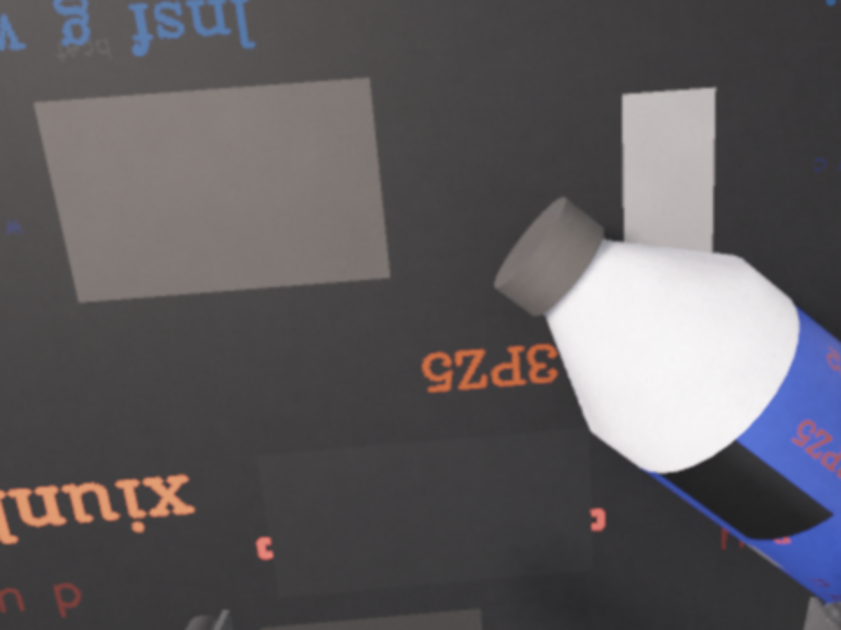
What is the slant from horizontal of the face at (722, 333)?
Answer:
37 deg.
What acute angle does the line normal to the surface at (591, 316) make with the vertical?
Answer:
35 deg.
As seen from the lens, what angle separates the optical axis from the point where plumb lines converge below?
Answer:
13 deg.
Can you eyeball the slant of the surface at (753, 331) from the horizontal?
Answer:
31 deg.
